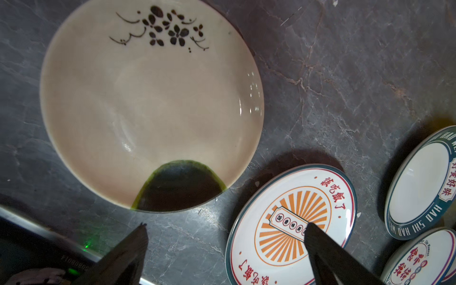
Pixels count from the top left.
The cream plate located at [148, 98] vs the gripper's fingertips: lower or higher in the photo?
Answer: Higher.
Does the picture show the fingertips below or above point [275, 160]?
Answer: Below.
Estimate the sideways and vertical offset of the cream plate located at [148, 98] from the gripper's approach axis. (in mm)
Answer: Left by 62 millimetres, then up by 59 millimetres.
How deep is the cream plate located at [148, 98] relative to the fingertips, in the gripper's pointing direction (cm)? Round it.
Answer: Approx. 7 centimetres.
